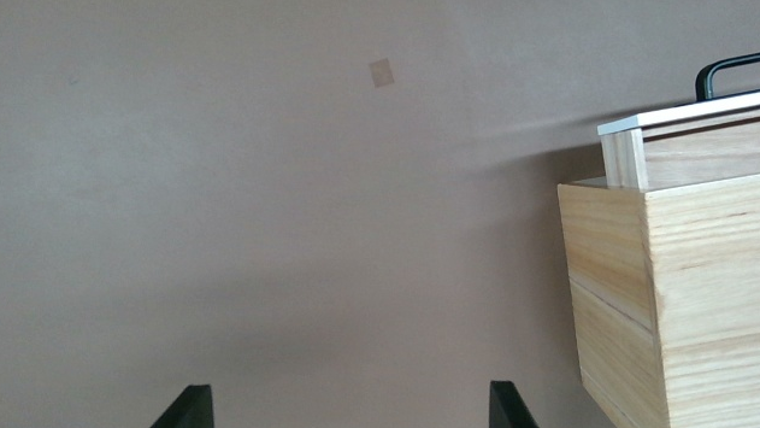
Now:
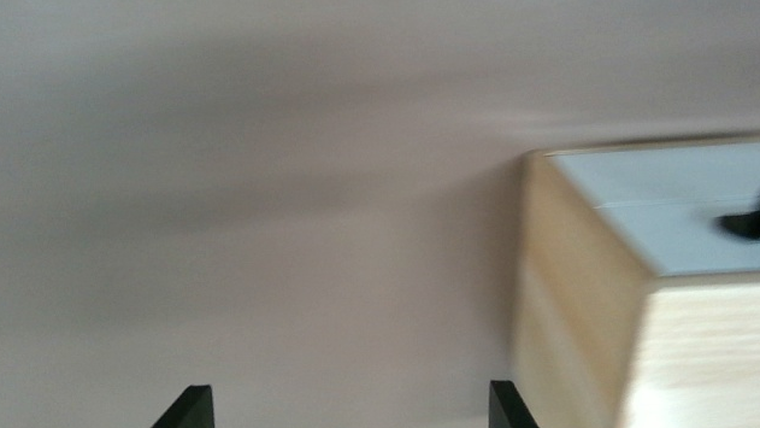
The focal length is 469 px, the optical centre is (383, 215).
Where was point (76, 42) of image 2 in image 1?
[258, 127]
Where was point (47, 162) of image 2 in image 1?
[222, 208]
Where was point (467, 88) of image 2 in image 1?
[510, 145]
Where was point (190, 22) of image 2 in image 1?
[331, 112]
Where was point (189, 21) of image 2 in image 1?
[330, 111]
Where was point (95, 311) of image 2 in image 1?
[231, 332]
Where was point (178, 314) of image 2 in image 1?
[296, 333]
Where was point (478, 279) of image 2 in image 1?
[534, 293]
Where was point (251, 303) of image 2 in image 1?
[354, 321]
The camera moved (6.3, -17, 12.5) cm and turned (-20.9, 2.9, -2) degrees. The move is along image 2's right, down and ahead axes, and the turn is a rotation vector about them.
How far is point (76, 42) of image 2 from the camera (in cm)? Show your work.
Same point in image 1: (258, 127)
Lens distortion: small
With the camera's turn undone = (258, 127) rotated by (20.9, -2.9, 2) degrees = (217, -82)
Shift in x = 217 - 76 = 141 px
Pixels from centre = 217 - 383 = -166 px
Depth = (focal length * move right - pixels from centre * move ahead) / shift = (469 * 6.3 - (-166) * 12.5) / 141 = (2954.7 - (-2075)) / 141 = 5029.7 / 141 = 35.7 cm
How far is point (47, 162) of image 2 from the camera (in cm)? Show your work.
Same point in image 1: (222, 208)
Lens distortion: small
With the camera's turn undone = (222, 208) rotated by (20.9, -2.9, 2) degrees = (184, 19)
Shift in y = 19 - 162 = -143 px
Pixels from centre = 19 - 215 = -196 px
Depth = (focal length * move down - pixels from centre * move ahead) / shift = (469 * (-17) - (-196) * 12.5) / (-143) = (-7973 - (-2450)) / (-143) = -5523 / (-143) = 38.6 cm
